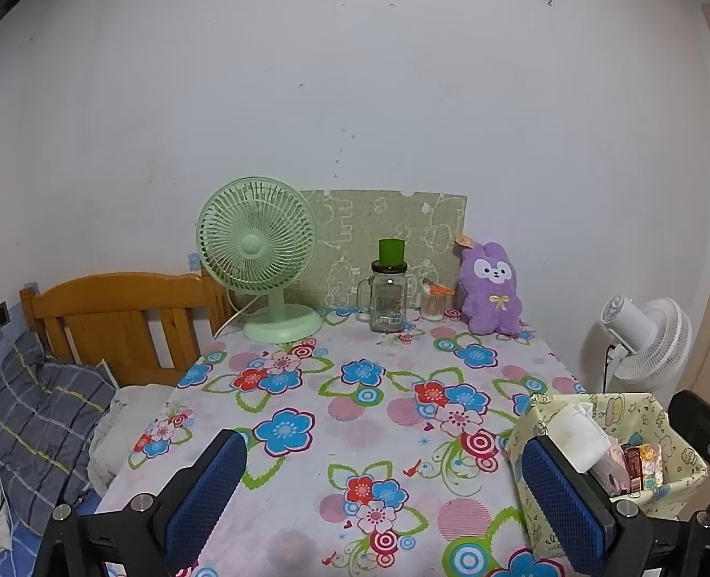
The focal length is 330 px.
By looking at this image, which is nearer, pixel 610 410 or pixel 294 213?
pixel 610 410

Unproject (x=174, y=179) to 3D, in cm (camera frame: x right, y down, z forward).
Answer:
(-45.4, -28.9, 72.2)

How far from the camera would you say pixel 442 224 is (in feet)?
2.47

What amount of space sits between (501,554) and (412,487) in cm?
12.7

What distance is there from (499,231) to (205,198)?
28.18 inches

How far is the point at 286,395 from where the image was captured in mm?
483

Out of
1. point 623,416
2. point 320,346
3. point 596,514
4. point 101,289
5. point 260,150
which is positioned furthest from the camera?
point 101,289

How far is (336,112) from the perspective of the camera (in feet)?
2.23

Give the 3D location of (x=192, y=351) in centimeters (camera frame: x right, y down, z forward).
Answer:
(-45.6, 16.1, 83.7)

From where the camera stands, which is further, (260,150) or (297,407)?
(260,150)

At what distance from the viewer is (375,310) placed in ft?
2.21

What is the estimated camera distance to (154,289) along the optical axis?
30.53 inches

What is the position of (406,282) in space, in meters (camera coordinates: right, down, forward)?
(0.103, -0.013, 0.669)

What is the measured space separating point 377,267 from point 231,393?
0.36 meters

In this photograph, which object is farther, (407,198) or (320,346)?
(407,198)

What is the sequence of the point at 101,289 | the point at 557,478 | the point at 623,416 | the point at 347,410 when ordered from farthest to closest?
the point at 101,289 → the point at 347,410 → the point at 623,416 → the point at 557,478

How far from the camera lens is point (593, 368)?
856 millimetres

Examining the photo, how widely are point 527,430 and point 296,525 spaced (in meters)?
0.26

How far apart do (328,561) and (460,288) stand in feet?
2.22

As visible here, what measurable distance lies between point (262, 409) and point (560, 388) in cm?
48.9

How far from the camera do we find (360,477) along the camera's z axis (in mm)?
330

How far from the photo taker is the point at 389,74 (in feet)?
2.11

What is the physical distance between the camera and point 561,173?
69.0 centimetres
